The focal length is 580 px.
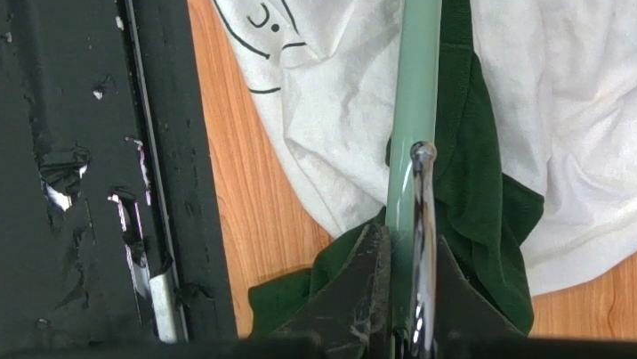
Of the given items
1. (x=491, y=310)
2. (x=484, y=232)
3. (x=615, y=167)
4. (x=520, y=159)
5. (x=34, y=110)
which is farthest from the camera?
(x=34, y=110)

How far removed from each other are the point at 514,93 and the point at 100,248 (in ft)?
0.881

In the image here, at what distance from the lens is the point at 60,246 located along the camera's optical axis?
38.3cm

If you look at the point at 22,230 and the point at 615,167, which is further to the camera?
the point at 22,230

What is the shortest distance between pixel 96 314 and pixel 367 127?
215 millimetres

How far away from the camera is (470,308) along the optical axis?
9.1 centimetres

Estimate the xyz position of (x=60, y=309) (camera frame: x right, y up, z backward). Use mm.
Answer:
(-159, -82, -389)

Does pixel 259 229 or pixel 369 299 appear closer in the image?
pixel 369 299

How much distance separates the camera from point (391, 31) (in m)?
0.318

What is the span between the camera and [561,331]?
1.202 ft

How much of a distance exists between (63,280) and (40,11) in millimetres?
162

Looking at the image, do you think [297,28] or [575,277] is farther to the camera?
[575,277]

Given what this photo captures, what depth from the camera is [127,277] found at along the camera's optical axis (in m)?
0.385

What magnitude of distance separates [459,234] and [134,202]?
203mm

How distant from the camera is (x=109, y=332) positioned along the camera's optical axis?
1.282ft

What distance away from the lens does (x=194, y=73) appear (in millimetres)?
363

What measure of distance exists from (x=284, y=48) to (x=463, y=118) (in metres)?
0.110

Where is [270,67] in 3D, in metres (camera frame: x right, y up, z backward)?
(-0.026, 0.065, -0.340)

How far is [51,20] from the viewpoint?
14.18 inches

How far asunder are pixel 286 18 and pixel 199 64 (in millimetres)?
69

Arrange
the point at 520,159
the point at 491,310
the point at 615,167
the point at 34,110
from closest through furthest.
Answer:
the point at 491,310, the point at 520,159, the point at 615,167, the point at 34,110

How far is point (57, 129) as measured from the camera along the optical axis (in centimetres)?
37.1

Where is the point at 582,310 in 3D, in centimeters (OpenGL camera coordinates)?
(17.7, -8.8, -36.2)
